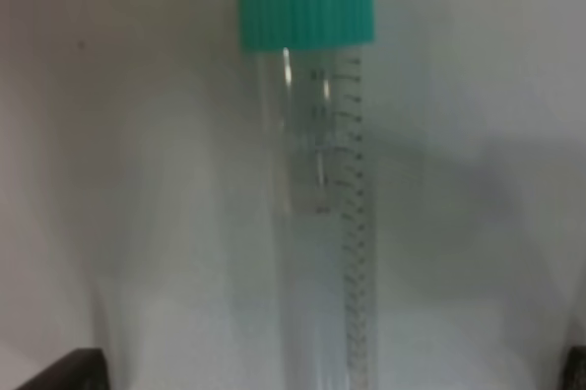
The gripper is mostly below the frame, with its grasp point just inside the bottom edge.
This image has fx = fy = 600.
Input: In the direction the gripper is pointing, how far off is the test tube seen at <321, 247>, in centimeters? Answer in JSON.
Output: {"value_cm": 2}
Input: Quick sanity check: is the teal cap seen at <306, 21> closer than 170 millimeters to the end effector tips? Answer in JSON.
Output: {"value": true}
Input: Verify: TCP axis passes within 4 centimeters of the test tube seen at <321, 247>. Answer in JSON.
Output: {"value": true}
